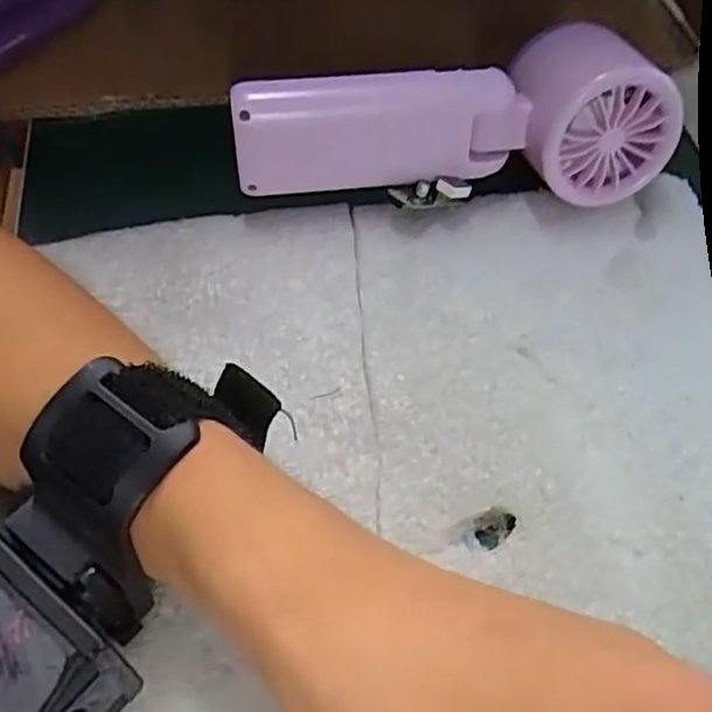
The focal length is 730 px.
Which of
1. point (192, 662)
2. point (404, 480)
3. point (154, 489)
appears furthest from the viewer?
point (404, 480)

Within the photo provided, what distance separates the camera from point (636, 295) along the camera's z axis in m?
0.270

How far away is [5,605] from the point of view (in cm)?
17.2

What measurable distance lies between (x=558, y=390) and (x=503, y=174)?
9.9 centimetres

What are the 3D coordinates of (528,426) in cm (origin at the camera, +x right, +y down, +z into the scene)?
(5.7, 2.3, 24.1)

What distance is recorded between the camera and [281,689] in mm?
147

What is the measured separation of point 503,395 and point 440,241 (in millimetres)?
71

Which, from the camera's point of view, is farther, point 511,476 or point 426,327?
point 426,327

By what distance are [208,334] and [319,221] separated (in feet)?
0.225

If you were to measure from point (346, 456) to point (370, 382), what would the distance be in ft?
0.097

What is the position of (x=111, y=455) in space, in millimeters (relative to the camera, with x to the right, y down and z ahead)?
(-56, 23, 165)

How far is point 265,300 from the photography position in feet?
0.868

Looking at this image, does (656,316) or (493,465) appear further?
(656,316)

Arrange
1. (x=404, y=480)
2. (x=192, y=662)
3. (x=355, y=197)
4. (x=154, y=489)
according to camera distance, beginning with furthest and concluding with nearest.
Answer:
(x=355, y=197) → (x=404, y=480) → (x=192, y=662) → (x=154, y=489)

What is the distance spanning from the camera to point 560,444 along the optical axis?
237 millimetres

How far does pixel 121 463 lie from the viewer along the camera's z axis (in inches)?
6.46

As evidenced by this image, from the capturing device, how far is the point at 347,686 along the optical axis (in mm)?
139

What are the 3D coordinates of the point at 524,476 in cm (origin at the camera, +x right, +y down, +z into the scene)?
(5.4, 3.9, 23.1)

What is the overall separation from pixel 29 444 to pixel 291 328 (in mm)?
105

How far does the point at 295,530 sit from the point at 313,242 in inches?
5.84

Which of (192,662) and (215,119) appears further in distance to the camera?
(215,119)

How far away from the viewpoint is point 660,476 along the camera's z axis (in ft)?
0.759

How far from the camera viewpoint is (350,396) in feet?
0.799
